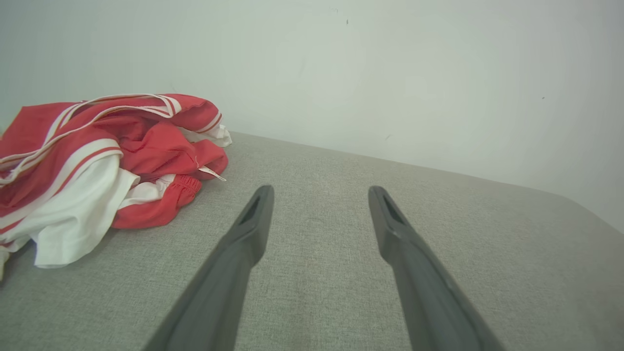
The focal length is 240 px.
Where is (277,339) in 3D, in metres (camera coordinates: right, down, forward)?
(-0.027, 0.119, 0.177)

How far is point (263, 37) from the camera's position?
1.790ft

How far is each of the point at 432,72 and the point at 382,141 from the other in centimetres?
20.9

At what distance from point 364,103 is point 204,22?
0.431m

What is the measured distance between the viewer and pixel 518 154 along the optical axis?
0.698m

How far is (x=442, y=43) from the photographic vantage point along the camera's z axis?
554 millimetres

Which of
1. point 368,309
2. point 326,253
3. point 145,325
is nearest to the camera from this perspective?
point 145,325

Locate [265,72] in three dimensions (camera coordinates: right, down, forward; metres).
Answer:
(-0.117, -0.282, 0.584)

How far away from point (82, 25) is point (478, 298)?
3.025 ft

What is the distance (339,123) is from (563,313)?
0.556 m

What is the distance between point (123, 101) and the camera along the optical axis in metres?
0.244

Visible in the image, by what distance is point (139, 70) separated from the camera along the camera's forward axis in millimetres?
574

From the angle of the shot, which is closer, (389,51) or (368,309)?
(368,309)

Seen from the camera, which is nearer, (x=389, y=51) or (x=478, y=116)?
(x=389, y=51)

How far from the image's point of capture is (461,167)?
28.26 inches

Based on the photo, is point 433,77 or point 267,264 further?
point 433,77

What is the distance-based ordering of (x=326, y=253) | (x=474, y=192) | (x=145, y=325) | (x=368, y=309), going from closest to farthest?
(x=145, y=325)
(x=368, y=309)
(x=326, y=253)
(x=474, y=192)

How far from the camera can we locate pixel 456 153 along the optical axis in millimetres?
696

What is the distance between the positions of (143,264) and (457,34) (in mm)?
741

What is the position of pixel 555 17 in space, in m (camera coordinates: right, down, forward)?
(0.586, -0.405, 0.518)

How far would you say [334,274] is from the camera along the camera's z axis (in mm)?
226

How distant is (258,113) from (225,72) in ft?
0.412

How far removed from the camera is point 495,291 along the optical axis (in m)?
0.245
